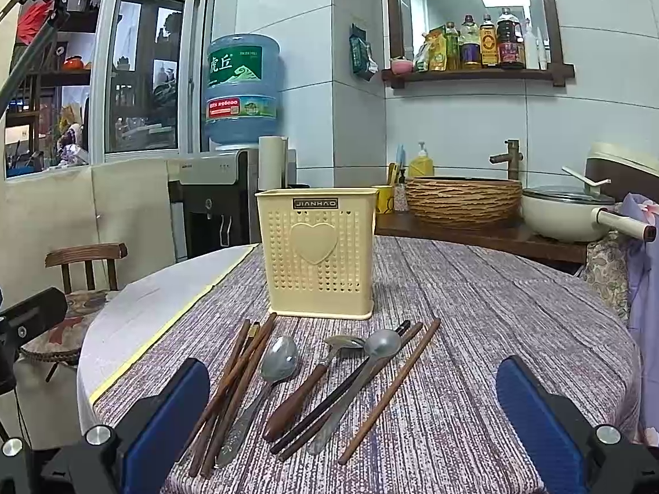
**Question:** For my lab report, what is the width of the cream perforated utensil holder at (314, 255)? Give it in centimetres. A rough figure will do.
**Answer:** 13 cm

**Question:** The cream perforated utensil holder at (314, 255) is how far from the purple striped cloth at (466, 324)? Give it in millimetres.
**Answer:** 201 mm

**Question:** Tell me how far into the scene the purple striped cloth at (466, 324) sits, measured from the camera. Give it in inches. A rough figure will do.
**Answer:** 16 in

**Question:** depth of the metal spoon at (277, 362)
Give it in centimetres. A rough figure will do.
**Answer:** 31 cm

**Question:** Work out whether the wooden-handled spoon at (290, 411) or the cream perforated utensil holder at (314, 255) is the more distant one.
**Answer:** the cream perforated utensil holder

